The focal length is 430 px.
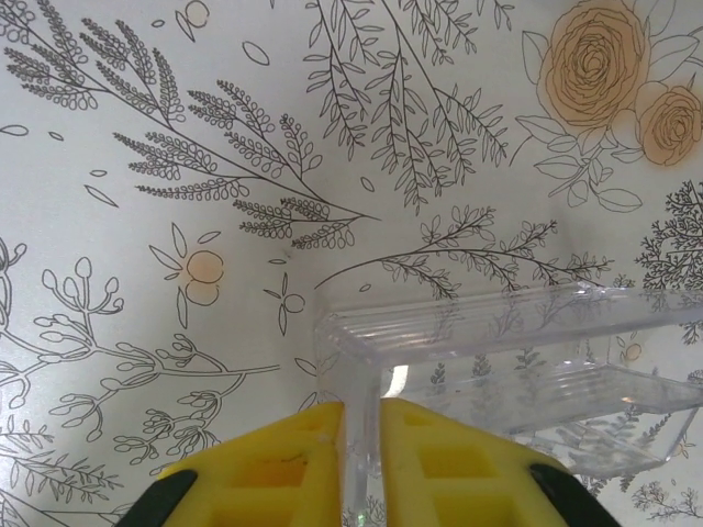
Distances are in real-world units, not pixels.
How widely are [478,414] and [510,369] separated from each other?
0.022 m

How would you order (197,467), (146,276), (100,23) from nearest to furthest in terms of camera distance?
1. (197,467)
2. (100,23)
3. (146,276)

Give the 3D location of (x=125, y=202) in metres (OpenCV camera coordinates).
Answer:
(-0.063, -0.017, 0.117)

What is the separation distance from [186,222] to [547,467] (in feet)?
0.348

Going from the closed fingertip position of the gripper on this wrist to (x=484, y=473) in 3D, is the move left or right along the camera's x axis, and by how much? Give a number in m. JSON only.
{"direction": "right", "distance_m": 0.019}

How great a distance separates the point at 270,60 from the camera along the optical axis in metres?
0.115

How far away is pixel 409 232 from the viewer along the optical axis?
0.458 feet

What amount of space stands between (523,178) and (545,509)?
0.370ft

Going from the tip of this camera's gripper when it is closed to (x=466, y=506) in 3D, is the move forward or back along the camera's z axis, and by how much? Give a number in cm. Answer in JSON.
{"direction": "back", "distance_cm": 3.4}

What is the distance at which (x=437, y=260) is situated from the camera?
0.145 metres

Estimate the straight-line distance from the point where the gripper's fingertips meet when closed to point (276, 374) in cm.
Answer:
5.8

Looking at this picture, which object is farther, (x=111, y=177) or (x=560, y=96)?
(x=560, y=96)

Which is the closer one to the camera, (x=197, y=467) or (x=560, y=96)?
(x=197, y=467)

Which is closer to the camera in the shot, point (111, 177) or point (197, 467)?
point (197, 467)

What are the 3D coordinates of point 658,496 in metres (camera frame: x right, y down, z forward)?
(0.155, 0.119, 0.217)

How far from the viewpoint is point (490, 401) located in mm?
162

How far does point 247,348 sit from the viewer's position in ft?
0.454

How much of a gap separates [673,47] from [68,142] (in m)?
0.188

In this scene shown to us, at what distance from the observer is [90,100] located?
0.108m

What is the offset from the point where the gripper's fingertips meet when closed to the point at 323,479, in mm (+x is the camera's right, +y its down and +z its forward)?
(-6, -3, -31)

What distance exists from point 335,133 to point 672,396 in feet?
0.595

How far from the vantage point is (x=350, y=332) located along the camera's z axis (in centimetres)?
14.5

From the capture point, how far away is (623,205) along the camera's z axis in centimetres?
15.7

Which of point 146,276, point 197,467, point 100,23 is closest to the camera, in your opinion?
point 197,467

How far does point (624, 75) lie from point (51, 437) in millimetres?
219

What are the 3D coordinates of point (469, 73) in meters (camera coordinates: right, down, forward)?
(0.035, -0.058, 0.129)

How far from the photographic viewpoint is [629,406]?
17.7 cm
